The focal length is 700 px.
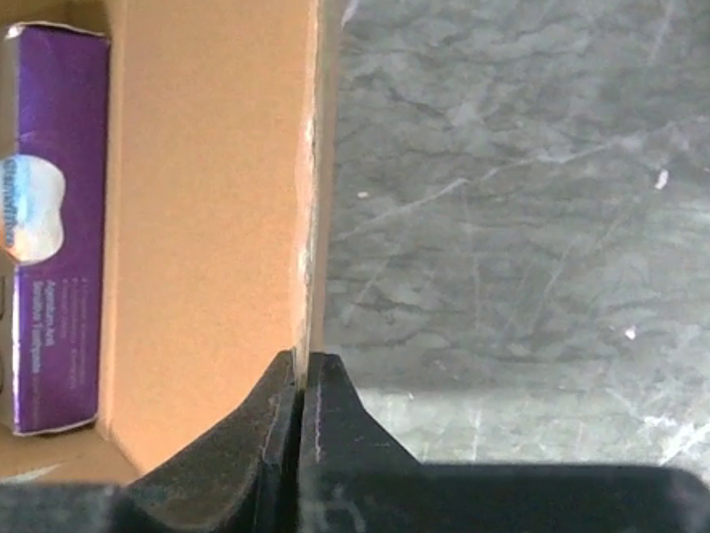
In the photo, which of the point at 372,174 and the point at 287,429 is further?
the point at 372,174

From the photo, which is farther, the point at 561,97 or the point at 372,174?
the point at 372,174

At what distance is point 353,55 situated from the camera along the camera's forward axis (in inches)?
12.56

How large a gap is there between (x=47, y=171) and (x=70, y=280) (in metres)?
0.049

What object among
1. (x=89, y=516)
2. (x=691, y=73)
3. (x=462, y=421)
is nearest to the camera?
(x=89, y=516)

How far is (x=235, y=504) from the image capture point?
0.220 ft

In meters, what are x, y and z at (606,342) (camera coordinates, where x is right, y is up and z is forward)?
(0.111, -0.034, 0.313)

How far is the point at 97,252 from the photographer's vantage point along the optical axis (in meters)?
0.311

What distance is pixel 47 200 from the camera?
11.67 inches

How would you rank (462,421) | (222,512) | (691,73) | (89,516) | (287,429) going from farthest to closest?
(462,421)
(691,73)
(287,429)
(222,512)
(89,516)

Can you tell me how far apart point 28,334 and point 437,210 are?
0.190 m

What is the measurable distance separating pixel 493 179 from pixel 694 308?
10.2 cm

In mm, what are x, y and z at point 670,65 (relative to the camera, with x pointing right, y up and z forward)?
(130, 83, 291)

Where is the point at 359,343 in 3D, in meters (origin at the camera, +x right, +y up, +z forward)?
(0.002, -0.038, 0.339)

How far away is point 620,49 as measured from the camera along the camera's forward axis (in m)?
0.294

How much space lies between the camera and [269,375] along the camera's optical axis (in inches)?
5.00

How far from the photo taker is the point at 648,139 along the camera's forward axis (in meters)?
0.297

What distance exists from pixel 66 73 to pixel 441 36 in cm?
16.2

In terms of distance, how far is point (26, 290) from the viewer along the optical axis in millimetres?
298

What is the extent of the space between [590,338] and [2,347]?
0.862 feet

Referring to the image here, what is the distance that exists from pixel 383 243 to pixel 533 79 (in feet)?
0.320

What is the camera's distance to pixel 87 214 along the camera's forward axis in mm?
307

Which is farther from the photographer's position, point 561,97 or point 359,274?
point 359,274
